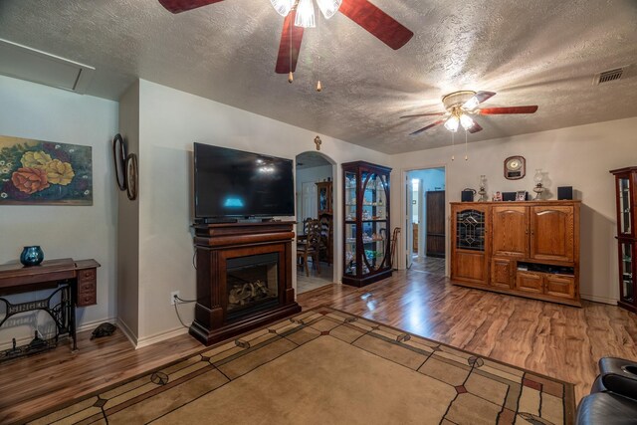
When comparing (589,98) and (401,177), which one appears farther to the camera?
(401,177)

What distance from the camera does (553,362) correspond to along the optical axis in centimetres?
228

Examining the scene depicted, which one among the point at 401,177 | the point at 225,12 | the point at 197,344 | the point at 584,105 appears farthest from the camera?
the point at 401,177

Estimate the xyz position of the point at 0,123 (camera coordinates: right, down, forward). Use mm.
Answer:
(-2853, -795, 2426)

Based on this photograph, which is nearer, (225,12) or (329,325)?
(225,12)

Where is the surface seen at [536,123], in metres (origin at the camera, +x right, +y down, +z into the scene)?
(3.12, -1.26, 3.86)

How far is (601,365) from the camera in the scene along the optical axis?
5.22 feet

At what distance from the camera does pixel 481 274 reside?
4418mm

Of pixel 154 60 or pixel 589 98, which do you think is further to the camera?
pixel 589 98

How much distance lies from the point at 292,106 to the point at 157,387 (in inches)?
115

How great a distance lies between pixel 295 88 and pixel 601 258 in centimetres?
481

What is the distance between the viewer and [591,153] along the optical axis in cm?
388

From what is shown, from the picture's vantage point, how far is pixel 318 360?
2305 millimetres

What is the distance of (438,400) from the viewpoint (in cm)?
183

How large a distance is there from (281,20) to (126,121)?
6.78 ft

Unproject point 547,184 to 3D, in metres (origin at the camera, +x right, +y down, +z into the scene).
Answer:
(3.58, -0.44, 4.22)

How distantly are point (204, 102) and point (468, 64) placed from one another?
2.61 meters

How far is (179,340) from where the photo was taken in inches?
105

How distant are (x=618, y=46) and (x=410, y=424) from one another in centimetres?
306

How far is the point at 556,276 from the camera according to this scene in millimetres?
3760

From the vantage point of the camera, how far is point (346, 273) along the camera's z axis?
4.83 metres

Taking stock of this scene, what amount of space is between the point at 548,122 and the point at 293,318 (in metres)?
4.39

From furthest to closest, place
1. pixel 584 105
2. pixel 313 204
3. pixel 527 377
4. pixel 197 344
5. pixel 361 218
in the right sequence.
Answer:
1. pixel 313 204
2. pixel 361 218
3. pixel 584 105
4. pixel 197 344
5. pixel 527 377
